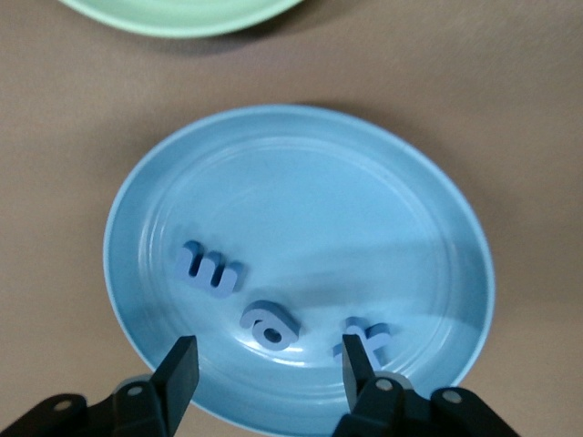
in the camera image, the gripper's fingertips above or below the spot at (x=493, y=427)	above
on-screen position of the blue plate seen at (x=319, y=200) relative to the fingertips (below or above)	above
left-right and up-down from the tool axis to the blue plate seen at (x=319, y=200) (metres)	right 0.02; up 0.07
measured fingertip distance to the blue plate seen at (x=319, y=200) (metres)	0.07
